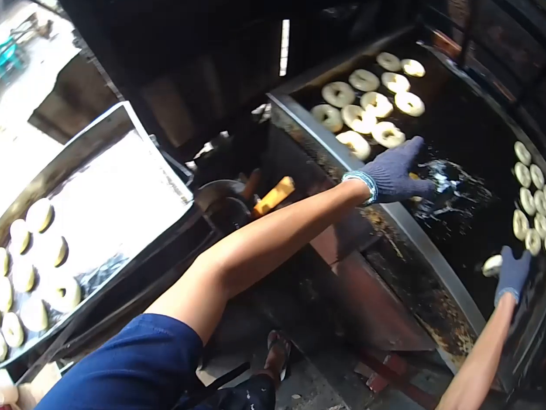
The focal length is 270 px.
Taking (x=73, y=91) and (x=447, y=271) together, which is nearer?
(x=447, y=271)

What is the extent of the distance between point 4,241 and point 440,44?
1633 mm

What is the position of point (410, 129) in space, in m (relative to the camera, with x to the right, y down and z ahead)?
(0.420, -0.218, 0.712)

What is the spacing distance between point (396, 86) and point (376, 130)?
217mm

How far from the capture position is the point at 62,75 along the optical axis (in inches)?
19.91

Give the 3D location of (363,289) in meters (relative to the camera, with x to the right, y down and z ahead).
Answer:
(0.318, 0.288, 0.858)

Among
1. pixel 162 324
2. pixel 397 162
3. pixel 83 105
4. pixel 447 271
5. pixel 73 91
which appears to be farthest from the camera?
pixel 83 105

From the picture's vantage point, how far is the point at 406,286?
0.658 meters

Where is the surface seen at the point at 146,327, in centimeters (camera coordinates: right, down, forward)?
(-10.2, 10.4, 18.9)

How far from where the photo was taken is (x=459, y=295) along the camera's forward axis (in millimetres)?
471

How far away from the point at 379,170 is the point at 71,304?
0.616m

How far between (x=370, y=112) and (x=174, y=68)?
70.8 centimetres

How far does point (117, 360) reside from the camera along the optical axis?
14.8 centimetres

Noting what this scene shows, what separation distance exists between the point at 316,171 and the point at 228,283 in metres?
0.485

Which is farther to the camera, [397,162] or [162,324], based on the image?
[397,162]

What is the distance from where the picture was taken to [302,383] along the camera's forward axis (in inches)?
43.77

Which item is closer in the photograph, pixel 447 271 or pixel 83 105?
pixel 447 271

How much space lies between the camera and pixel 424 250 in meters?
0.521

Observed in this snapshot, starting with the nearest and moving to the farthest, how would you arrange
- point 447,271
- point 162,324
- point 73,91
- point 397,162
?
1. point 162,324
2. point 397,162
3. point 447,271
4. point 73,91

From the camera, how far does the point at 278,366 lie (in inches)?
42.38

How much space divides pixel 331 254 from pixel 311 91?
0.535 meters

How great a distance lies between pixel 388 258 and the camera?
0.673 m

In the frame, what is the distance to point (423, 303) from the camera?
0.624 metres
